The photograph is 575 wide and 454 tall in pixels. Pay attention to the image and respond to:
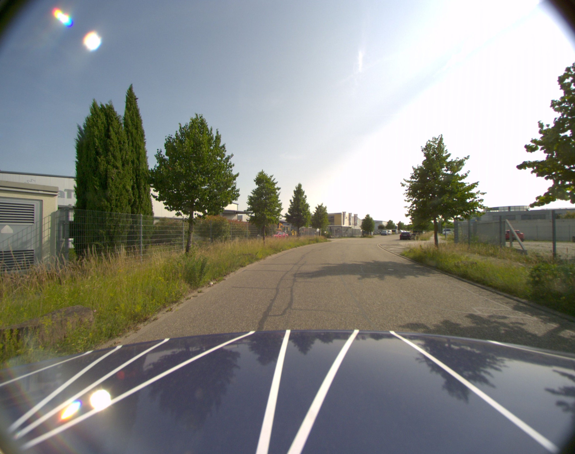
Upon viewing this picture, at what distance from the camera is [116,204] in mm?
7600

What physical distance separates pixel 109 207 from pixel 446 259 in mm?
13315

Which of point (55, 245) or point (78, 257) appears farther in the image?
point (78, 257)

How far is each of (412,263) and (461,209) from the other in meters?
3.07

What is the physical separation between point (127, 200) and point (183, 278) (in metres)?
5.56

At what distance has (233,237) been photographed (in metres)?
18.7

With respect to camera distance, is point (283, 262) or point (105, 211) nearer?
point (105, 211)

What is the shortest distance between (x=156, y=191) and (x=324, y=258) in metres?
8.37

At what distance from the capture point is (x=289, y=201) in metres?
20.9

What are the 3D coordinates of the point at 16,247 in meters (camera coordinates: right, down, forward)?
(-8.11, 0.55, 6.01)

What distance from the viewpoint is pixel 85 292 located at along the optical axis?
3968 millimetres

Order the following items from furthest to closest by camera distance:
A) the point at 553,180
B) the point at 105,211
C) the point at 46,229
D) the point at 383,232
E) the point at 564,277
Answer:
1. the point at 383,232
2. the point at 105,211
3. the point at 46,229
4. the point at 553,180
5. the point at 564,277

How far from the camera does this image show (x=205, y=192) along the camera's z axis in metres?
6.74

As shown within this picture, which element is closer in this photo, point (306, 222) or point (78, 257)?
point (78, 257)

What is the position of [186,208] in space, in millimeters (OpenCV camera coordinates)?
(-3372, -680, 6693)

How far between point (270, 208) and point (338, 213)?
59630 mm

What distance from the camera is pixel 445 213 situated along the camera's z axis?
8333mm

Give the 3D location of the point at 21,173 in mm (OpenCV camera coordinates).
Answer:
(-29612, -6155, 22419)

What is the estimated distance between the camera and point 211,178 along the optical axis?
6.21 meters

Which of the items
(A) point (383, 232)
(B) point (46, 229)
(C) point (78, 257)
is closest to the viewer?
(B) point (46, 229)

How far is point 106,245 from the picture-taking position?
7422 millimetres

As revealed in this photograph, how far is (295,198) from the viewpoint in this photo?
73.9ft

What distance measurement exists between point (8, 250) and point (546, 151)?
545 inches
